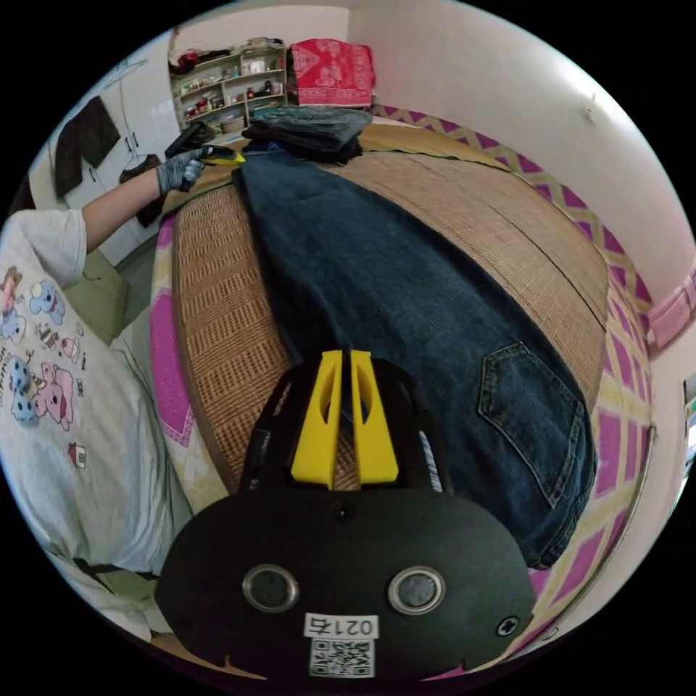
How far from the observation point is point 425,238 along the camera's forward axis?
0.340 m

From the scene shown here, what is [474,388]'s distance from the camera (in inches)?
8.81

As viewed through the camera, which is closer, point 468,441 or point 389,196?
point 468,441

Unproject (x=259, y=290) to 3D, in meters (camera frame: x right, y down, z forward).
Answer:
(-0.135, -0.093, 0.279)

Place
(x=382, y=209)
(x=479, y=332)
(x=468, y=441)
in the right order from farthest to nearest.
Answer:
(x=382, y=209) → (x=479, y=332) → (x=468, y=441)

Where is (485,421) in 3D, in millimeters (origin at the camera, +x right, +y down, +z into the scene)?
(160, 82, 204)

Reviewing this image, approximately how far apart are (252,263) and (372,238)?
0.696ft

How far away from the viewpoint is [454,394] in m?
0.221

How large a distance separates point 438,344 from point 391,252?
179 mm

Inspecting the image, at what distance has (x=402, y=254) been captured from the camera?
1.046 ft

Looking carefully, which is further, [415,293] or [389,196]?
[389,196]

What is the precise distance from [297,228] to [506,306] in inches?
15.72

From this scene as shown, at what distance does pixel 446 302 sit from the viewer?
0.282m

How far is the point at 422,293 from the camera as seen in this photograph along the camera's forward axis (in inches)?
11.28

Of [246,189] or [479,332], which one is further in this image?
[246,189]

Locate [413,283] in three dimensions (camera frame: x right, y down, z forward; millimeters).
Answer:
(97, -107, 294)

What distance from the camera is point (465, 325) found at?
268 mm

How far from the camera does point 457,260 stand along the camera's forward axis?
12.56 inches

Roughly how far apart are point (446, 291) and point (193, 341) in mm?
386

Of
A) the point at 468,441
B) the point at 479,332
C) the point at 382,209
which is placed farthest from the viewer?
the point at 382,209

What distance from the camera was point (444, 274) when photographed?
1.000 feet

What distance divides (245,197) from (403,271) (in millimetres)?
466

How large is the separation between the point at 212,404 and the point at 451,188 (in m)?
0.829
